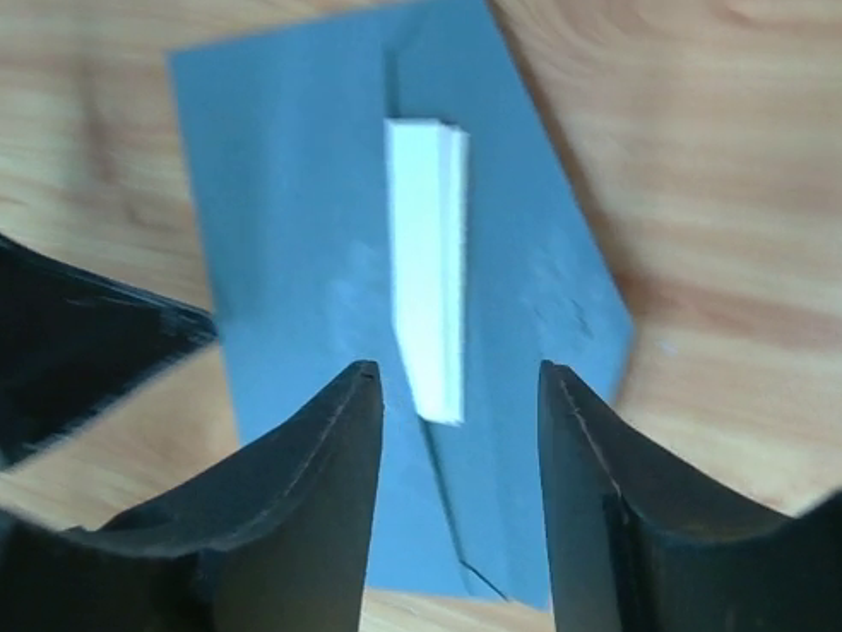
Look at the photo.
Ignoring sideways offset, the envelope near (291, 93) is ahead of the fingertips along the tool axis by 143 mm.
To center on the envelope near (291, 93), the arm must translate left.
